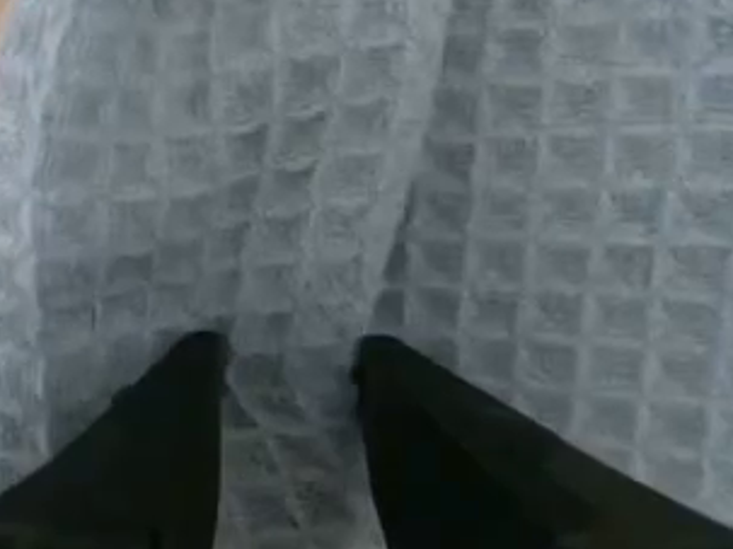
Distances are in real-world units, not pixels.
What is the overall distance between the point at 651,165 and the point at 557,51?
0.060ft

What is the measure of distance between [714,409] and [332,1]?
0.234 ft

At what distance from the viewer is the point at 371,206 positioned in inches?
4.26

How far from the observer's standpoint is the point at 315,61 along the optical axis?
0.10m

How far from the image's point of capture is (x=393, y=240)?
111 mm

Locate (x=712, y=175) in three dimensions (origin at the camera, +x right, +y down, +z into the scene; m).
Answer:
(0.041, -0.012, 0.105)

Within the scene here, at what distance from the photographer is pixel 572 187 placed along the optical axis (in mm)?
107

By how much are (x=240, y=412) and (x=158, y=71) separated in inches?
1.94

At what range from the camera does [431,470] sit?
0.08m

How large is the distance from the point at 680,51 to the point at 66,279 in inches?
3.22

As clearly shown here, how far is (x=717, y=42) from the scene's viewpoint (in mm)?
101

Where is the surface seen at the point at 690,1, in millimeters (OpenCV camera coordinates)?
(37, -32, 101)

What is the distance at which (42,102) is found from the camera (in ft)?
0.32

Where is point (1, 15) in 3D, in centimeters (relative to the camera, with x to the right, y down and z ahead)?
(-6.0, -4.3, 12.1)

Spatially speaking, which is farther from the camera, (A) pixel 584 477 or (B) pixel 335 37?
(B) pixel 335 37

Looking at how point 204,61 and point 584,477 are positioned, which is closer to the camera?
point 584,477

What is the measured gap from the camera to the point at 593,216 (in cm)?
10.8

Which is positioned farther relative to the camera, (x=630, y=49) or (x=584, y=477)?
(x=630, y=49)

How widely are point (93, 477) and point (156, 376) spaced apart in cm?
2.7

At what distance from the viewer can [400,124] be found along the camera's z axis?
0.346ft
